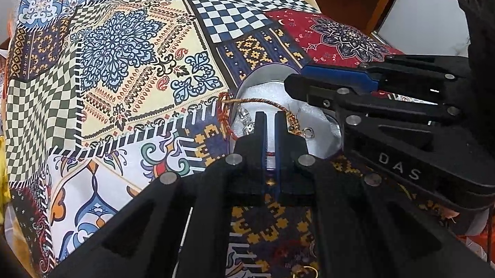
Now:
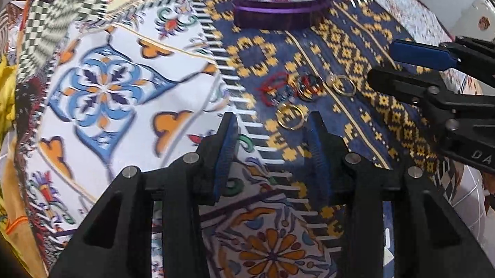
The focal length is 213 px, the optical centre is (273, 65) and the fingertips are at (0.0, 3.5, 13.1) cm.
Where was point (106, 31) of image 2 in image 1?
[88, 169]
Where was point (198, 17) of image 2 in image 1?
[189, 162]
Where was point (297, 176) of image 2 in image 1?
out of view
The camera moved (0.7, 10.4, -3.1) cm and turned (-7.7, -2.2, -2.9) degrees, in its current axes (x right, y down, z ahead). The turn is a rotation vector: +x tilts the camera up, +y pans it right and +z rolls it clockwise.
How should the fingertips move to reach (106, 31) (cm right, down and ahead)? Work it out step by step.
In image 1: (88, 169)
Lens distortion: too large to triangulate
Depth ≈ 16.9 cm
Right of the camera ≈ -17.4 cm
Down from the camera ≈ -3.6 cm
Offset = (right, down, depth) − fingertips = (-17.4, -3.6, 16.9) − (0.0, 3.5, 13.1) = (-17.4, -7.1, 3.8) cm
Is that point where the fingertips would close? no
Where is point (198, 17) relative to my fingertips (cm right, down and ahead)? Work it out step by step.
In image 1: (189, 162)
Lens distortion: too large to triangulate
Depth ≈ 19.8 cm
Right of the camera ≈ -7.4 cm
Down from the camera ≈ -4.7 cm
Offset = (right, down, depth) − fingertips = (-7.4, -4.7, 19.8) − (0.0, 3.5, 13.1) = (-7.4, -8.2, 6.7) cm
Is that point where the fingertips would close? no
